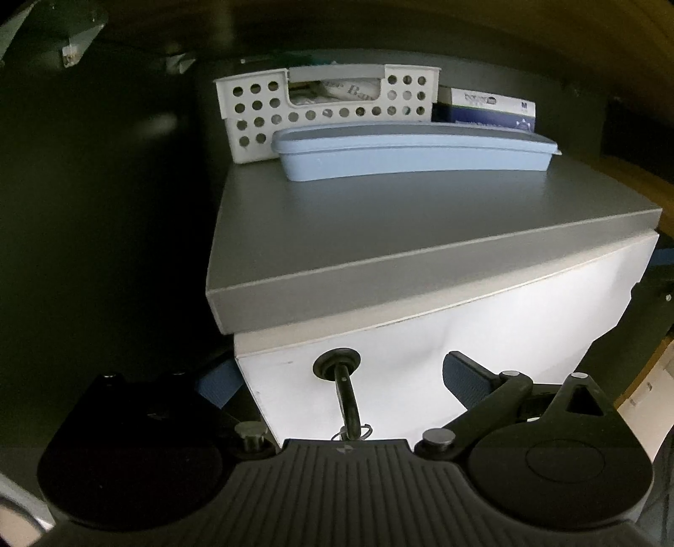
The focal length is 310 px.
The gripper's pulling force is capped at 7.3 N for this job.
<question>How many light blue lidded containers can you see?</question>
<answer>Just one</answer>
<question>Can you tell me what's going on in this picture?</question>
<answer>A dark gripper faces a white drawer with a key in its lock, under a grey top that holds a holed basket, a blue lidded case and a small box.</answer>
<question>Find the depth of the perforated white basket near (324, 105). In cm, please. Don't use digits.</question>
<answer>Twenty-three centimetres.</answer>
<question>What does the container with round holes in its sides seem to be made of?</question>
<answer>Plastic</answer>
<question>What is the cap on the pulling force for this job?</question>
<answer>7.3 N</answer>
